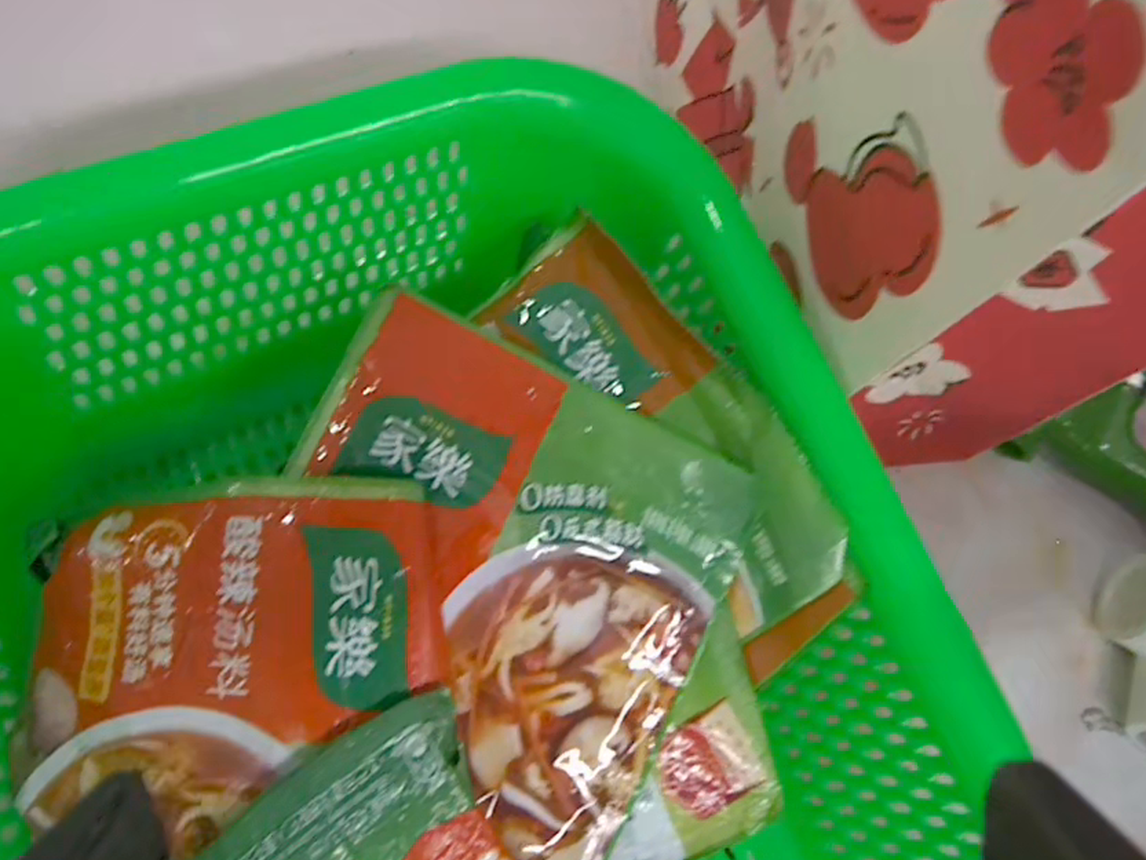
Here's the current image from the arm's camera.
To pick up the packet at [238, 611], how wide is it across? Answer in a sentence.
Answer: My estimate is 10.7cm.
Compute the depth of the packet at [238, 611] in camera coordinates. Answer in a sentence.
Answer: Its depth is about 24.5cm.
